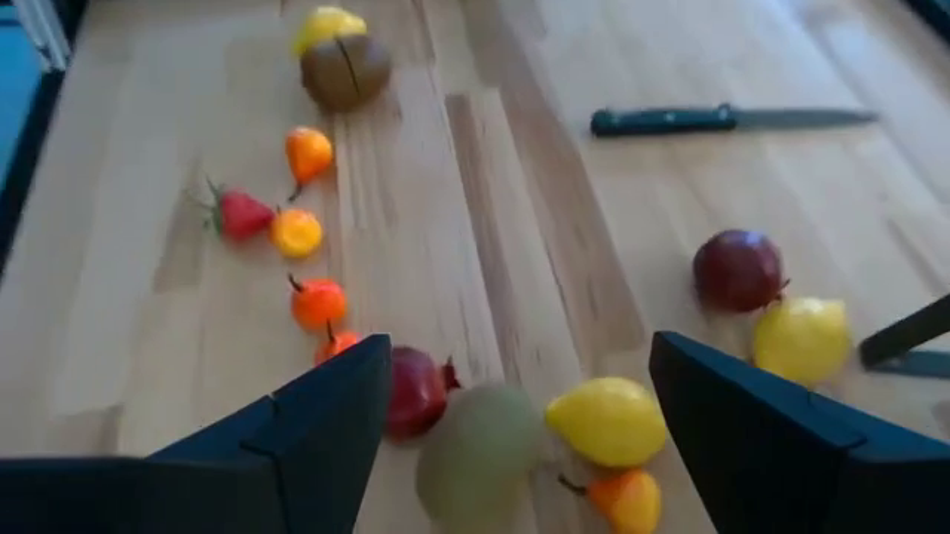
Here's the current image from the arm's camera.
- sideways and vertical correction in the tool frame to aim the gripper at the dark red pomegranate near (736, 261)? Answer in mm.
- The gripper should go 130 millimetres right and 35 millimetres down.
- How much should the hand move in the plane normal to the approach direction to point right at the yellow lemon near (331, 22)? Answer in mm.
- The in-plane displacement from the gripper axis to the yellow lemon near (331, 22) amounts to 128 millimetres left and 103 millimetres up.
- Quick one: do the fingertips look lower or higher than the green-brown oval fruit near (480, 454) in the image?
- In the image, the fingertips appear higher than the green-brown oval fruit near (480, 454).
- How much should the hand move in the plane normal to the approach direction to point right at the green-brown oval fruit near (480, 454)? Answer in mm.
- Move 13 millimetres left and 99 millimetres down.
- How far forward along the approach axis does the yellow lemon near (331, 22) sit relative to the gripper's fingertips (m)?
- 0.311 metres along the approach axis.
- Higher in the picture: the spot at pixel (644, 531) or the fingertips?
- The fingertips are higher in the picture.
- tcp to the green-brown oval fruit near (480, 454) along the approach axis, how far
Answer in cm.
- Estimated 7.7 centimetres.
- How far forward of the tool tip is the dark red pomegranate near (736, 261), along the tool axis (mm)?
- 155 millimetres.
